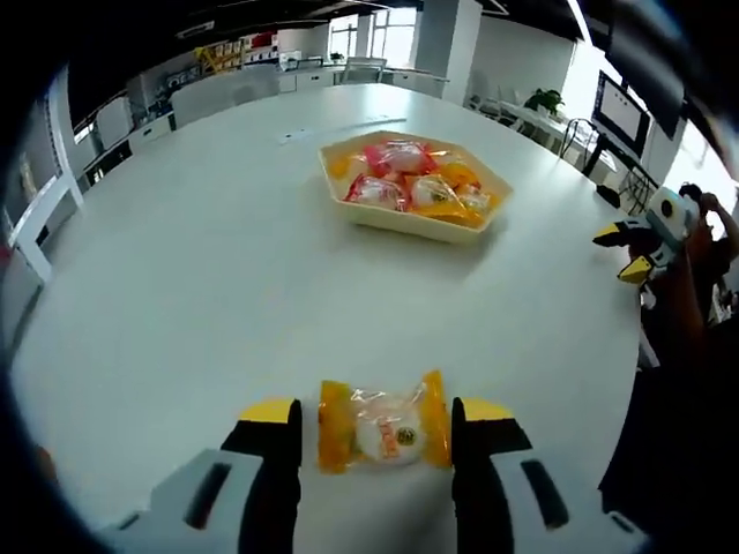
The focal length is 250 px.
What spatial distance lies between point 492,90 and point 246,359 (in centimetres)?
315.8

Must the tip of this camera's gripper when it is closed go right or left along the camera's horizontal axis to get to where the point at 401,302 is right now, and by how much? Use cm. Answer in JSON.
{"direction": "right", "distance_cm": 2.0}

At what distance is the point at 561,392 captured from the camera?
0.127 m

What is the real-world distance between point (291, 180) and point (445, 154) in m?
0.175

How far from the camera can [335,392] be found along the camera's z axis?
118mm

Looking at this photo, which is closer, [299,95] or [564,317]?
[564,317]

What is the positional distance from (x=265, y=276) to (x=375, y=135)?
23.5 cm

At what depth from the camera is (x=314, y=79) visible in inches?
63.90

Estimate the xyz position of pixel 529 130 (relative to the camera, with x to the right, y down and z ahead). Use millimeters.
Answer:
(1401, -1381, 1574)

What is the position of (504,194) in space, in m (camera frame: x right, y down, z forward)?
(0.139, -0.095, 0.226)

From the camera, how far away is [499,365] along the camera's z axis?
0.142 meters

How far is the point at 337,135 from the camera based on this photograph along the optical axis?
1.167ft

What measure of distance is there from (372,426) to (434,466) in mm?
46

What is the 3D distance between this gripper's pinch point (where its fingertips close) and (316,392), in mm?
33

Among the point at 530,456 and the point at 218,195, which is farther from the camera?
the point at 218,195

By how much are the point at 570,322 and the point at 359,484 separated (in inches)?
8.24

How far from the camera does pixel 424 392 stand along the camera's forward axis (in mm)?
112

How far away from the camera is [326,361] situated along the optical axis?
0.451 ft

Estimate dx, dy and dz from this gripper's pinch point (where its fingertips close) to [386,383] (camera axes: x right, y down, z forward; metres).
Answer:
(0.009, 0.008, 0.008)

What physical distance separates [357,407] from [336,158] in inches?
9.99

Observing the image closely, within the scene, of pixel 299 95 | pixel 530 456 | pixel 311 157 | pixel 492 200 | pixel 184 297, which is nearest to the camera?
pixel 530 456

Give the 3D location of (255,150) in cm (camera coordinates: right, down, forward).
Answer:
(-19.3, -21.1, 31.6)

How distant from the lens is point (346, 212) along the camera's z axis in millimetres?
186

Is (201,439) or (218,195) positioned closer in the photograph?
(201,439)

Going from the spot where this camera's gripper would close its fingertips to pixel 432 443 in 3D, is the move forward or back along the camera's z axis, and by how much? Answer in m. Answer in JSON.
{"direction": "back", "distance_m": 0.025}

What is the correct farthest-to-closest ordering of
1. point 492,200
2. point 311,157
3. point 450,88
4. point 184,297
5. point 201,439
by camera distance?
1. point 450,88
2. point 311,157
3. point 492,200
4. point 184,297
5. point 201,439

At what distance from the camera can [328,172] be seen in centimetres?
23.6
